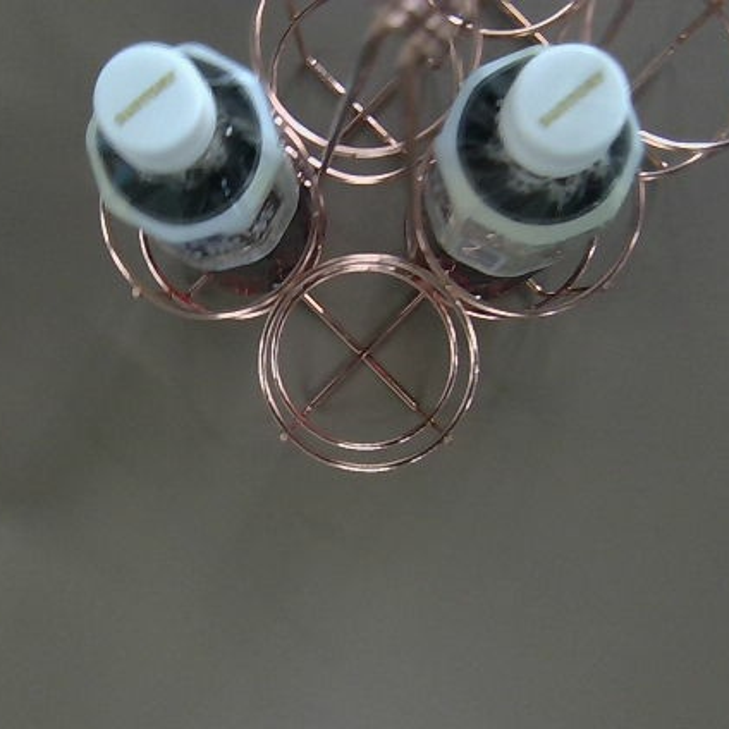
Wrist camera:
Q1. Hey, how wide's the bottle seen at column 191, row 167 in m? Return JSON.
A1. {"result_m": 0.064}

